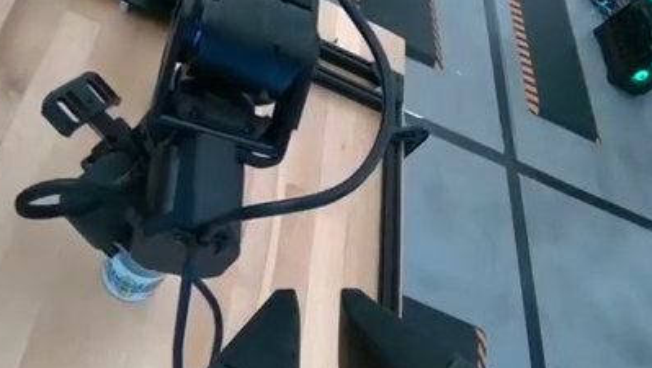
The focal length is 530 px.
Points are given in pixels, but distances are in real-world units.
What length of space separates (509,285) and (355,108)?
1.541 m

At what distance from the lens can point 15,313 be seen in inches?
18.12

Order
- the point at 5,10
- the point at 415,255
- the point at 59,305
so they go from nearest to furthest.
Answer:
1. the point at 59,305
2. the point at 5,10
3. the point at 415,255

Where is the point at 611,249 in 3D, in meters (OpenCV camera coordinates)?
(1.307, 0.309, 2.589)

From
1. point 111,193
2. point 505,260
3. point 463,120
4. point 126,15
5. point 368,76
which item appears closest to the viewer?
point 111,193

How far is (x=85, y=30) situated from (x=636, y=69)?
3.443m

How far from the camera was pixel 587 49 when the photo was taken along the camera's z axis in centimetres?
343.4

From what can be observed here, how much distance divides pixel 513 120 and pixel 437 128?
1.771ft

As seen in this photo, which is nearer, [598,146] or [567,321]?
[567,321]

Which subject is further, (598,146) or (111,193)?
(598,146)

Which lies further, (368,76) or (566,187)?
(566,187)

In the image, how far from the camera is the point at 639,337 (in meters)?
2.388

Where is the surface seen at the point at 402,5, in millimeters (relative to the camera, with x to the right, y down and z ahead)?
(356, -853, 2671)

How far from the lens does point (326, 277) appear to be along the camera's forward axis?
2.163 ft

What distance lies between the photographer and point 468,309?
195.8 cm

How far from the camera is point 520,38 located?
3099 millimetres

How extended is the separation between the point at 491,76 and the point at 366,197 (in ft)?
7.269

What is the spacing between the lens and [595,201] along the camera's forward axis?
270.3cm

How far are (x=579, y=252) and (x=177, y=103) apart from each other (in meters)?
2.494

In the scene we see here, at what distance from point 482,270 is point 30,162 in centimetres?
183.9

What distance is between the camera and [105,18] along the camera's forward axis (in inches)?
26.52

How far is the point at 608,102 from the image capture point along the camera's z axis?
3.247m

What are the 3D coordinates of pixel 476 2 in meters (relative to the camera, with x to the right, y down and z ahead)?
(0.796, -0.975, 3.044)
